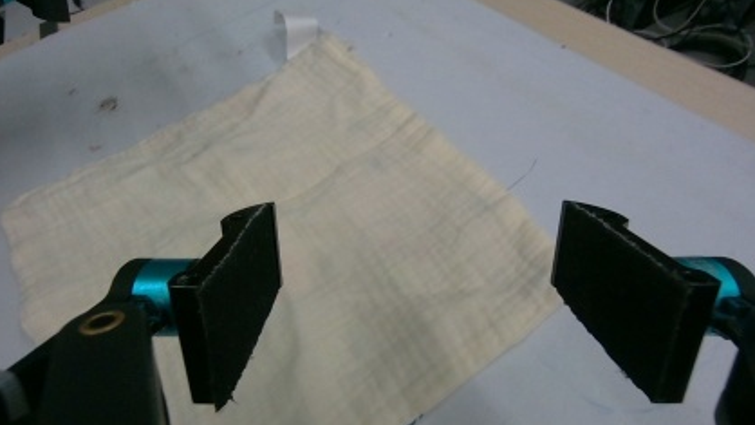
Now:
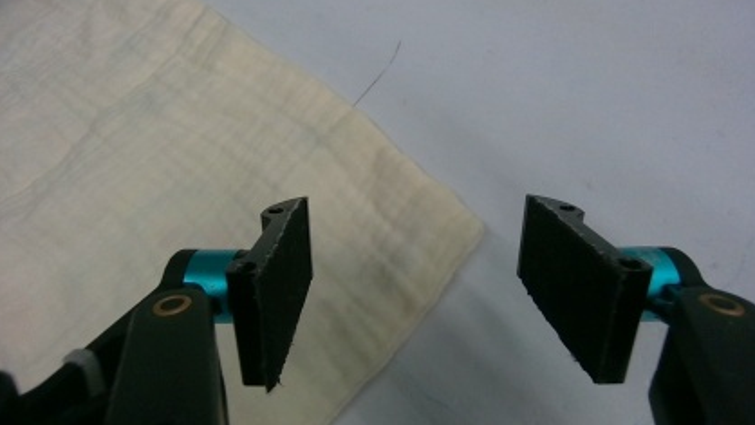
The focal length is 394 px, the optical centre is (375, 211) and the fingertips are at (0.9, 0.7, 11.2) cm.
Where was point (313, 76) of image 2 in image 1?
[483, 169]
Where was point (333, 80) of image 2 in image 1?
[493, 174]
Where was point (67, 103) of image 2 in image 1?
[321, 153]
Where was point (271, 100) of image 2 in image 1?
[456, 178]
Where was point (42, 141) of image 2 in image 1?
[304, 172]
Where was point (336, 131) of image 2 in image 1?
[498, 204]
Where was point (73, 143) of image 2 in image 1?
[322, 178]
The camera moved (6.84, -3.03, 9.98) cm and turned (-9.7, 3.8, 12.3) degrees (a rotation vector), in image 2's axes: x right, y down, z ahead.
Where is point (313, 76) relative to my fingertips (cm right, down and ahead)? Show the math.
Match in image 1: (483, 169)
Lens distortion: small
Corrected for the turn = (483, 169) rotated by (9.7, -3.8, -12.3) degrees = (440, 81)
Disparity in x = 440 - 313 = 127 px
Pixels from centre = 440 - 375 = 65 px
Depth = (focal length * move right - pixels from centre * move ahead) / disparity = (394 * 6.84 - 65 * 9.98) / 127 = (2694.96 - 648.7) / 127 = 2046.26 / 127 = 16.1 cm
Right of the camera = (x - centre x) * depth / focal length = (313 - 375) * 16.1 / 394 = -2.5 cm
Down from the camera = (y - centre y) * depth / focal length = (76 - 211) * 16.1 / 394 = -5.5 cm
Offset = (right, down, depth) - fingertips = (-2.5, -5.5, 16.1) - (0.9, 0.7, 11.2) = (-3.4, -6.2, 4.9) cm
If I closed now, would that point be between the fingertips? no
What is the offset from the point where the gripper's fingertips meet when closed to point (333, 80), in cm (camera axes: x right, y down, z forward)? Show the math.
Match in image 1: (493, 174)
Lens distortion: small
Corrected for the turn = (493, 174) rotated by (9.7, -3.8, -12.3) degrees = (451, 84)
Disparity in x = 451 - 333 = 118 px
Pixels from centre = 451 - 375 = 76 px
Depth = (focal length * move right - pixels from centre * move ahead) / disparity = (394 * 6.84 - 76 * 9.98) / 118 = (2694.96 - 758.48) / 118 = 1936.48 / 118 = 16.4 cm
Right of the camera = (x - centre x) * depth / focal length = (333 - 375) * 16.4 / 394 = -1.7 cm
Down from the camera = (y - centre y) * depth / focal length = (80 - 211) * 16.4 / 394 = -5.5 cm
Offset = (right, down, depth) - fingertips = (-1.7, -5.5, 16.4) - (0.9, 0.7, 11.2) = (-2.6, -6.2, 5.2) cm
If I closed now, would that point be between the fingertips? no
